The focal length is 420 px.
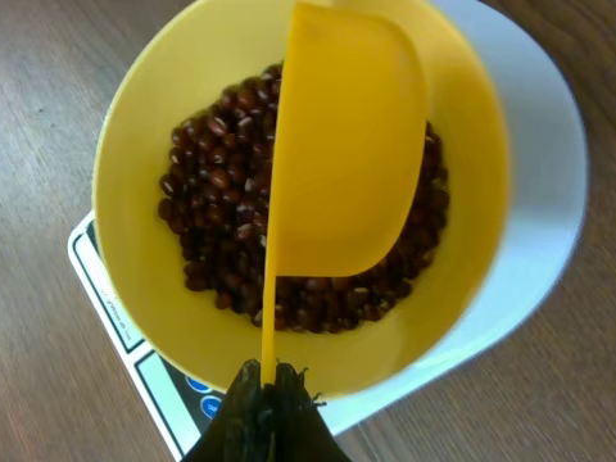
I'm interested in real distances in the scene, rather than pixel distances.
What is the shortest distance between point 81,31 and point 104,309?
169 millimetres

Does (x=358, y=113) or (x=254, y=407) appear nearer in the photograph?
(x=254, y=407)

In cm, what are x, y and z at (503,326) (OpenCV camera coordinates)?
(6.7, 3.3, 14.9)

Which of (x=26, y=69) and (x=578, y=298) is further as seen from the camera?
(x=26, y=69)

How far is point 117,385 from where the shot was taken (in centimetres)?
22.1

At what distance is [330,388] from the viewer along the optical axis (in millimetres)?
122

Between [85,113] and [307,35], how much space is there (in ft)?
0.63

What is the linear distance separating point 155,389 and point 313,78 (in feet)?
0.55

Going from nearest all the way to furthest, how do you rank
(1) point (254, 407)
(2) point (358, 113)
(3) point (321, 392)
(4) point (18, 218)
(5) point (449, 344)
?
(1) point (254, 407), (2) point (358, 113), (3) point (321, 392), (5) point (449, 344), (4) point (18, 218)

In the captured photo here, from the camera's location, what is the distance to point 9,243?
0.25 m

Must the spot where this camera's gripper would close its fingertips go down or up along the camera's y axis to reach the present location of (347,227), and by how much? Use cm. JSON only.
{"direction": "up", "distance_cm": 3.6}

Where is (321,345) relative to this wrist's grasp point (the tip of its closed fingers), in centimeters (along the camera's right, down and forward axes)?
(1.3, 0.3, 4.3)

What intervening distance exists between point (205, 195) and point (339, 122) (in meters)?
0.07

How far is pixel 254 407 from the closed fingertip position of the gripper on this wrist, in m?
0.02

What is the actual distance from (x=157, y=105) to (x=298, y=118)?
0.205 feet

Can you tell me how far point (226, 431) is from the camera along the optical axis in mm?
62

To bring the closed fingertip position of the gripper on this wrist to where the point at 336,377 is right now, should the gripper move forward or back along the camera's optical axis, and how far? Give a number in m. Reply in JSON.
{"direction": "forward", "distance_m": 0.031}

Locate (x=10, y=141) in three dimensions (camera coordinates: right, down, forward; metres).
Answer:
(-0.191, -0.058, 0.251)

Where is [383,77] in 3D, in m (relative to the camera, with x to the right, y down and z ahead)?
(0.018, -0.037, 0.103)

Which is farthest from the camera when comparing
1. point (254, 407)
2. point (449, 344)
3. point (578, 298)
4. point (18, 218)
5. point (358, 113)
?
point (18, 218)

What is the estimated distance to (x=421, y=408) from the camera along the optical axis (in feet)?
0.59

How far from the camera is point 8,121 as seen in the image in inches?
9.93

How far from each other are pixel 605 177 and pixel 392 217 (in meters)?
0.11

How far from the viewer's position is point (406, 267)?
138mm

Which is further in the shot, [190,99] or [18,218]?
[18,218]

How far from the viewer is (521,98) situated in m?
0.14

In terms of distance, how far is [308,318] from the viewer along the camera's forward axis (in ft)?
0.47
